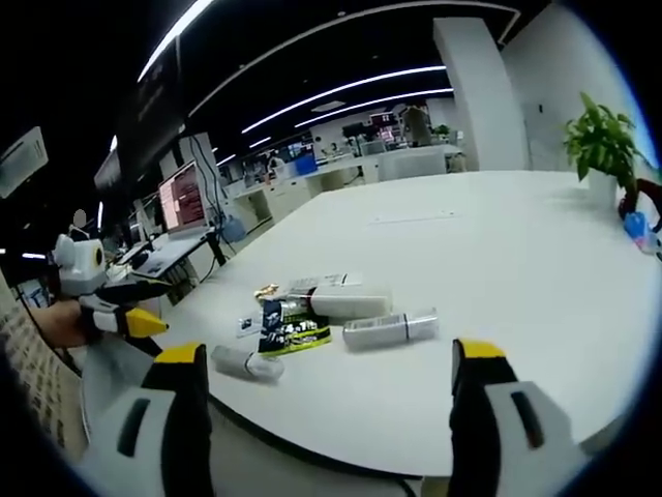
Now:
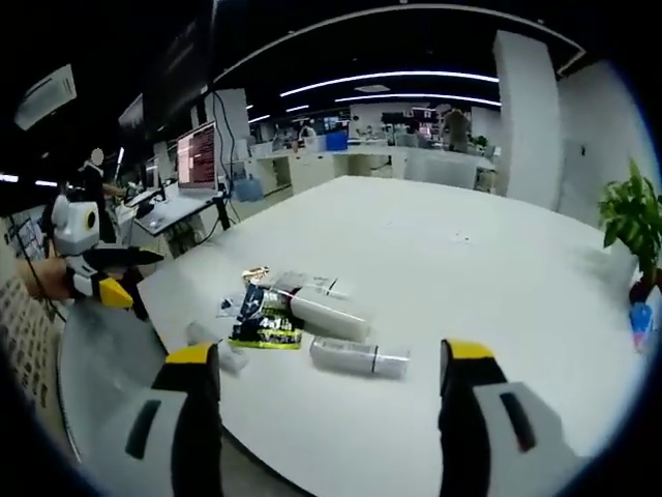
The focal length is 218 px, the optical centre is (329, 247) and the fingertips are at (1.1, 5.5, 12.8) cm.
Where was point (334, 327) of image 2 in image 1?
[358, 311]
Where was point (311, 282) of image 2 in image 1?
[324, 281]
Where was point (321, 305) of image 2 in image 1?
[340, 296]
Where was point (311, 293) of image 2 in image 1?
[327, 289]
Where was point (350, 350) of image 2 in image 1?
[380, 325]
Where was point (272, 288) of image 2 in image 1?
[289, 296]
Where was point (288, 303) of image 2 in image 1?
[308, 304]
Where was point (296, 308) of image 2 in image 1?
[317, 305]
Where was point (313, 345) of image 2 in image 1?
[345, 332]
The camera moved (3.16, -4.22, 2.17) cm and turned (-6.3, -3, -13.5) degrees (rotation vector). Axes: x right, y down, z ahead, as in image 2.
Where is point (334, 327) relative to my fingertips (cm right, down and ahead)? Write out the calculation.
In image 1: (358, 311)
Lens distortion: small
Corrected for the turn = (358, 311) rotated by (6.3, 3, 13.5) degrees = (356, 292)
Parallax in y = 292 − 327 = -35 px
Pixels from centre = 292 − 247 = 45 px
Depth = (focal length × move down − pixels from centre × move ahead) ÷ parallax = (218 × (-4.22) − 45 × 2.17) ÷ (-35) = (-919.96 − 97.65) ÷ (-35) = -1017.61 ÷ (-35) = 29.1 cm
Right of the camera ≈ 0.8 cm
Down from the camera ≈ 11.3 cm
From the fingertips = (right, down, depth) − fingertips = (0.8, 11.3, 29.1) − (1.1, 5.5, 12.8) = (-0.3, 5.8, 16.3) cm
Between the fingers? no
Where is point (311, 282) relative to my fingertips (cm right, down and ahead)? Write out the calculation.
In image 1: (324, 281)
Lens distortion: small
Corrected for the turn = (324, 281) rotated by (6.3, 3, 13.5) degrees = (330, 256)
Parallax in y = 256 − 282 = -26 px
Pixels from centre = 256 − 247 = 9 px
Depth = (focal length × move down − pixels from centre × move ahead) ÷ parallax = (218 × (-4.22) − 9 × 2.17) ÷ (-26) = (-919.96 − 19.53) ÷ (-26) = -939.49 ÷ (-26) = 36.1 cm
Right of the camera = (x − centre x) × depth ÷ focal length = (311 − 329) × 36.1 ÷ 218 = -3.0 cm
Down from the camera = (y − centre y) × depth ÷ focal length = (282 − 247) × 36.1 ÷ 218 = 5.8 cm
From the fingertips = (right, down, depth) − fingertips = (-3.0, 5.8, 36.1) − (1.1, 5.5, 12.8) = (-4.1, 0.3, 23.3) cm
Between the fingers? no
